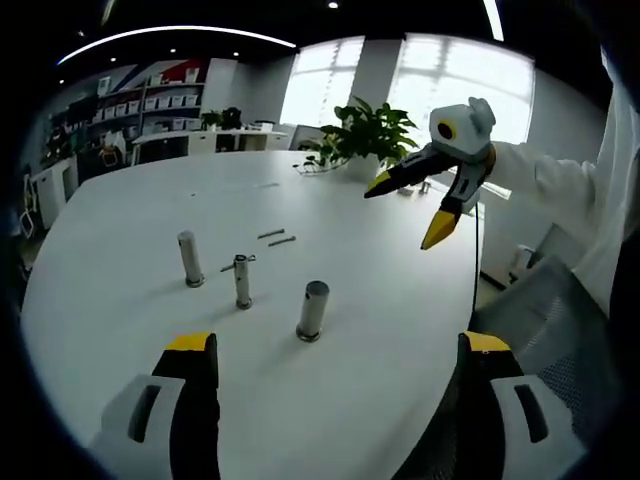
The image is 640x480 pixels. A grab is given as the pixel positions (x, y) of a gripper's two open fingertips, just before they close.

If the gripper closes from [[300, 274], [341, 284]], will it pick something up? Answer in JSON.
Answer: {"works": false, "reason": "misses"}

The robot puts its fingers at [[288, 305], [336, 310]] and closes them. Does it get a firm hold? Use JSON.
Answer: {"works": true}

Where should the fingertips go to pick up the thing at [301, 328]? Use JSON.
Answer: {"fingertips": [[289, 305], [336, 314]]}

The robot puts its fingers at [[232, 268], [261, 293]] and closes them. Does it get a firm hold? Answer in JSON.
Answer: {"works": true}

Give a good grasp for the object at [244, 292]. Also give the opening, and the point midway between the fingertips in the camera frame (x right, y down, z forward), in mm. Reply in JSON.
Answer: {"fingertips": [[223, 278], [264, 284]], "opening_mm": 45, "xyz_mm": [-91, 38, 199]}

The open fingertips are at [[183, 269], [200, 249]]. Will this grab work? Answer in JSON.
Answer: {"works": true}

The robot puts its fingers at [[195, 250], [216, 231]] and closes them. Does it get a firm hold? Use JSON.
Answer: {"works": false, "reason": "finger_hits_object"}

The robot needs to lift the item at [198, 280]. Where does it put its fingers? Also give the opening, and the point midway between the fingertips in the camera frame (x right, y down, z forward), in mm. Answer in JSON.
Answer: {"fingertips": [[176, 254], [202, 262]], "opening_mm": 41, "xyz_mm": [-165, 17, 201]}

